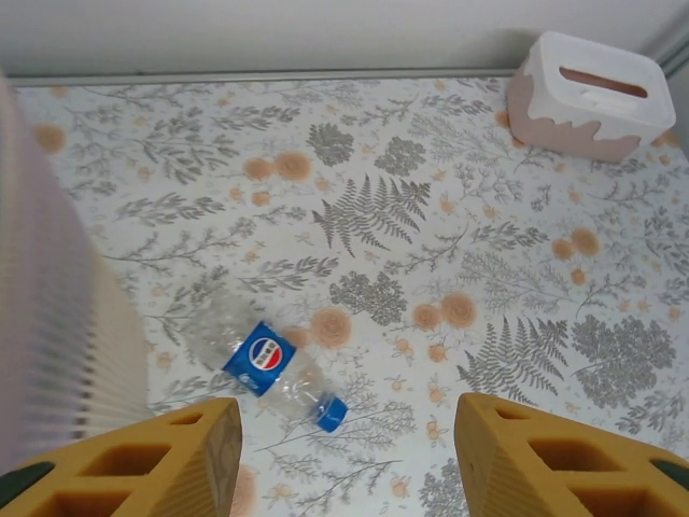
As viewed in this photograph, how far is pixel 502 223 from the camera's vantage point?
20.93 inches

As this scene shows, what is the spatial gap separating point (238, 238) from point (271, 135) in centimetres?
14.1

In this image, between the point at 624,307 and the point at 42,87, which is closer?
the point at 42,87

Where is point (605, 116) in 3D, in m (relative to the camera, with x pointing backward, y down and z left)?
(-0.525, -0.177, -0.332)

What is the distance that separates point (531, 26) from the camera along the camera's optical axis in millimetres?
630

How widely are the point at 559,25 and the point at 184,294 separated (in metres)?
0.666

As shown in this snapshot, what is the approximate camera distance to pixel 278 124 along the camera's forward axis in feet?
1.688

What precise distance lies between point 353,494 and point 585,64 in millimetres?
585

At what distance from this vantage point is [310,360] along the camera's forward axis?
0.378 m

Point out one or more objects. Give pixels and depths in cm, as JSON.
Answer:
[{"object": "tabletop", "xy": [538, 312], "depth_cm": 49.5}, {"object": "blue-capped bottle", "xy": [275, 366], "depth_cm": 35.4}]

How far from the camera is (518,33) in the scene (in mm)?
638

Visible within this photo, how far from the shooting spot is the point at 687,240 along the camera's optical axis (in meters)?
0.589

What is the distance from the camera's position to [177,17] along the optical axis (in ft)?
1.582

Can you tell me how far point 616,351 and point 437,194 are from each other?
28.2 cm

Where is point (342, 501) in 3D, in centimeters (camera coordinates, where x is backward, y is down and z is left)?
(-37.9, 21.9, -0.3)

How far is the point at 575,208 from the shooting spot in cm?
56.7

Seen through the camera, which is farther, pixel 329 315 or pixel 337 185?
pixel 337 185

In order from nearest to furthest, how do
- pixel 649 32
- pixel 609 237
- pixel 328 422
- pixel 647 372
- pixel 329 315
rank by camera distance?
1. pixel 328 422
2. pixel 329 315
3. pixel 647 372
4. pixel 609 237
5. pixel 649 32
